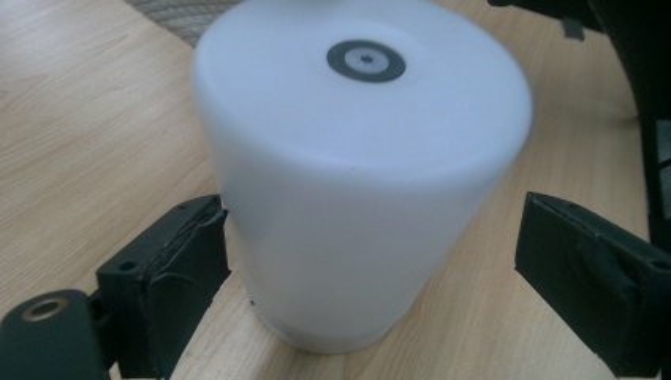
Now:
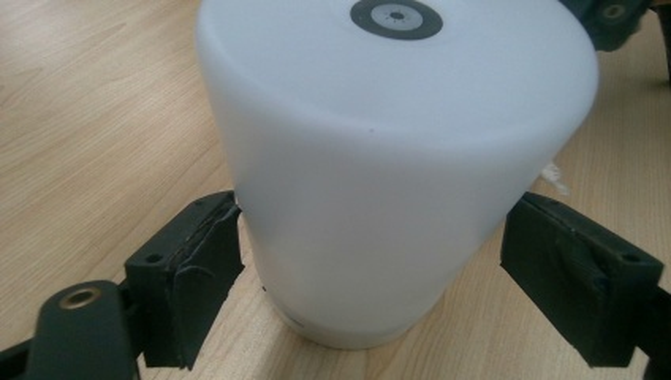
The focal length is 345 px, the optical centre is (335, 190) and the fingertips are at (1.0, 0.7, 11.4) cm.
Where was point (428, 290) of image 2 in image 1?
[400, 295]
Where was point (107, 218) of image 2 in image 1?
[104, 221]
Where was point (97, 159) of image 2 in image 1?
[96, 164]
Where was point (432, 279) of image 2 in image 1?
[403, 284]
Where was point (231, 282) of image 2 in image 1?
[216, 288]
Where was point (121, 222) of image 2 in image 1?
[117, 226]
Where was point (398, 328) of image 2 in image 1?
[376, 331]
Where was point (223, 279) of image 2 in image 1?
[206, 286]
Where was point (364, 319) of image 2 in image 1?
[343, 321]
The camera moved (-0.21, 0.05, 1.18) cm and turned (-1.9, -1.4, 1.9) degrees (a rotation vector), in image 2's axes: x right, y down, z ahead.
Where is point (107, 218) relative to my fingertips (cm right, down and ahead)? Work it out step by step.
Match in image 1: (104, 221)
Lens distortion: small
With the camera's turn undone = (104, 221) rotated by (1.9, 1.4, -1.9) degrees = (118, 216)
Shift in x = 118 - 107 = 11 px
Pixels from centre = 118 - 335 = -217 px
Depth = (focal length · move right - pixels from centre · move ahead) / shift = (345 · (-0.21) - (-217) · 1.18) / 11 = (-72.45 - (-256.06)) / 11 = 183.61 / 11 = 16.7 cm
Right of the camera ≈ -11.2 cm
Down from the camera ≈ 1.4 cm
Offset = (right, down, depth) - fingertips = (-11.2, 1.4, 16.7) - (1.0, 0.7, 11.4) = (-12.2, 0.7, 5.3) cm
Between the fingers? no
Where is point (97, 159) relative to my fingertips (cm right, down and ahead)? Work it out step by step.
Match in image 1: (96, 164)
Lens distortion: small
With the camera's turn undone = (96, 164) rotated by (1.9, 1.4, -1.9) degrees = (107, 161)
Shift in x = 107 - 97 = 10 px
Pixels from centre = 107 - 335 = -228 px
Depth = (focal length · move right - pixels from centre · move ahead) / shift = (345 · (-0.21) - (-228) · 1.18) / 10 = (-72.45 - (-269.04)) / 10 = 196.59 / 10 = 19.7 cm
Right of the camera ≈ -13.8 cm
Down from the camera ≈ -1.8 cm
Offset = (right, down, depth) - fingertips = (-13.8, -1.8, 19.7) - (1.0, 0.7, 11.4) = (-14.8, -2.5, 8.3) cm
Between the fingers? no
